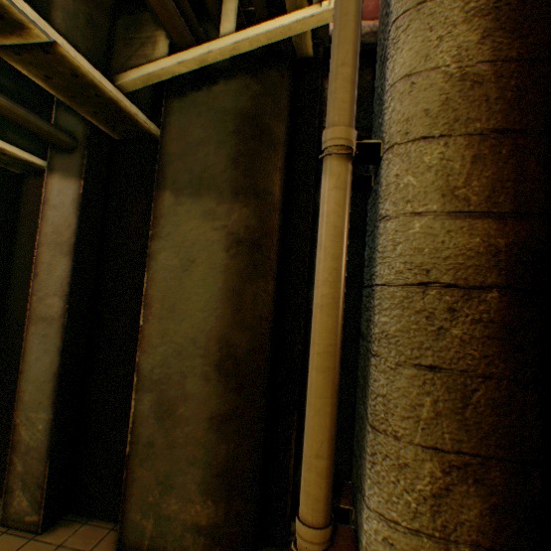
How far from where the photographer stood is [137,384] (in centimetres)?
348

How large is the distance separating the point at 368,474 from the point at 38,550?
3.75 metres

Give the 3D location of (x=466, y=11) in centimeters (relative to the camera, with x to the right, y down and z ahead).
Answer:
(103, -142, 166)

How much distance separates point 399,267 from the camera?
1.71 metres

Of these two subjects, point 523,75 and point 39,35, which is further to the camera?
point 39,35

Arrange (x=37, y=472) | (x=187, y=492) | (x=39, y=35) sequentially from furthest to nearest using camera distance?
1. (x=37, y=472)
2. (x=187, y=492)
3. (x=39, y=35)

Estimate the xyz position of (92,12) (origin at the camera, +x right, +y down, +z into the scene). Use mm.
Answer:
(-1703, -2458, 3002)

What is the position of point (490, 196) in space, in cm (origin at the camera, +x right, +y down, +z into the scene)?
(109, -40, 157)

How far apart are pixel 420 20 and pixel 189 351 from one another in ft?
10.7

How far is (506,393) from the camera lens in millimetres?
1495

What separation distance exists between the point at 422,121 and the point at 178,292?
275 cm

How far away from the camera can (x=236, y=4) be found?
3.01 meters

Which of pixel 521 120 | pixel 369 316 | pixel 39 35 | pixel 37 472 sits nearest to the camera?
pixel 521 120

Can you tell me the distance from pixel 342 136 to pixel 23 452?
4650 millimetres

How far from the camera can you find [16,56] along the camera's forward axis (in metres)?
2.72

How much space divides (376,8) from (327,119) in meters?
3.54

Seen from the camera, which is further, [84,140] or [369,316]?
[84,140]

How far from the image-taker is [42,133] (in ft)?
11.2

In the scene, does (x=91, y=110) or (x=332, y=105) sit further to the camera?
(x=91, y=110)

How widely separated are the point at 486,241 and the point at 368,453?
130cm

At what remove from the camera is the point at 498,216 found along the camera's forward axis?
61.2 inches

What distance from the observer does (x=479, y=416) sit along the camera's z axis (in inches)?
59.6

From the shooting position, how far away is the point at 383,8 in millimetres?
2494
